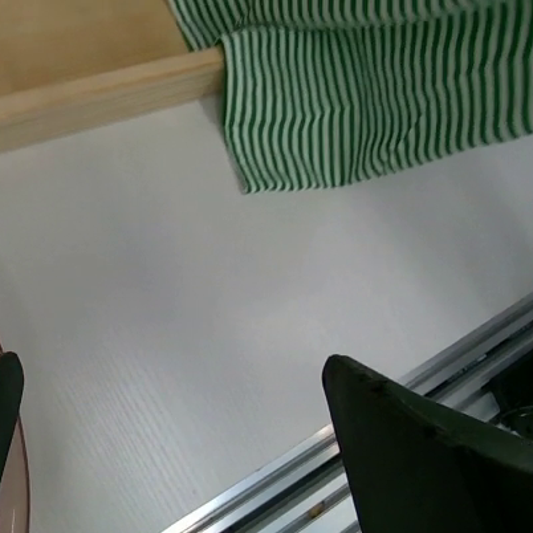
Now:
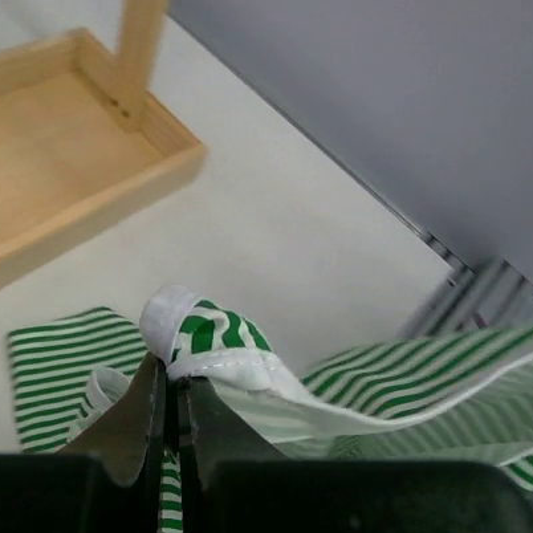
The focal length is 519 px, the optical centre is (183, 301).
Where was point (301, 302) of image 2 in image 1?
[478, 209]
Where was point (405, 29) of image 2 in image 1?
out of view
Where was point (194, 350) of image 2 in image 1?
moved
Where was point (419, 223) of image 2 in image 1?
out of view
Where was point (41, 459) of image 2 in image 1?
on the gripper
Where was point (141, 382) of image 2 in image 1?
on the gripper
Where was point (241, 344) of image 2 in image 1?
moved
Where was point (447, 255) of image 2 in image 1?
out of view
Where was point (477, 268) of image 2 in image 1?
out of view
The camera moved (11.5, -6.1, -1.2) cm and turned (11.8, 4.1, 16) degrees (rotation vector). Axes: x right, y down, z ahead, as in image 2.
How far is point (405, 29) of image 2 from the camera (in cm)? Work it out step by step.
Same point in image 1: out of view, so can't triangulate
Depth by eye ~ 64.8 cm
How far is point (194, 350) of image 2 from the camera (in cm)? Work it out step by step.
Same point in image 1: it moved, so can't triangulate
Depth by eye ~ 13.5 cm
